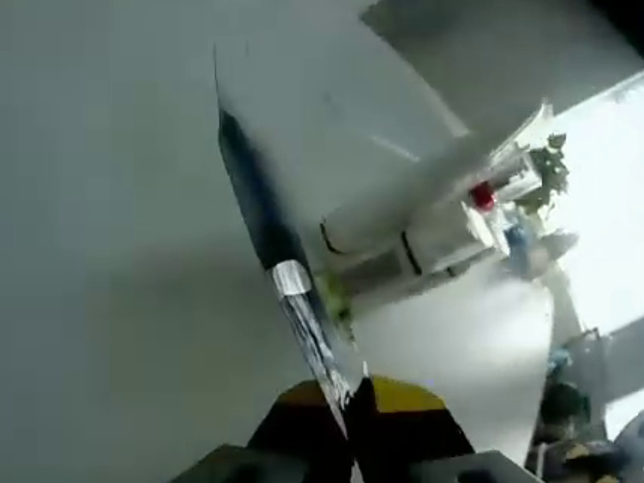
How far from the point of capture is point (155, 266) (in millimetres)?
149

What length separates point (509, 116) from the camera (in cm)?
11.9

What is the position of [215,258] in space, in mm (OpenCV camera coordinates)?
(-62, 10, 176)

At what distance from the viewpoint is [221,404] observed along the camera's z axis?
0.463 feet

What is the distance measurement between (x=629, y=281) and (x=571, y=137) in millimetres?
1166

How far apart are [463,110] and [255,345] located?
2.60m

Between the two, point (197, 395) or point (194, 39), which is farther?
point (194, 39)

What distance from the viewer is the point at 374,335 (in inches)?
9.79

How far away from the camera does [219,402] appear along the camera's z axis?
5.55 inches

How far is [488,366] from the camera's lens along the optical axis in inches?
15.40

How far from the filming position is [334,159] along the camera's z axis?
1.060 feet

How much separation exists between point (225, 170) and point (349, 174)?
160mm

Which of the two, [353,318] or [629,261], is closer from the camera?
[353,318]

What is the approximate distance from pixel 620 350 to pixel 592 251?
80.2 centimetres

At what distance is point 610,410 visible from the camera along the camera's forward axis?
1.39m

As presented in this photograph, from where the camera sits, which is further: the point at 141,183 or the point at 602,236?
the point at 602,236

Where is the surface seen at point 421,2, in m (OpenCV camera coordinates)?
(0.862, -2.288, 2.286)

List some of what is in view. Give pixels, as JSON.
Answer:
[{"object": "thin dark tube", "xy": [263, 221]}]
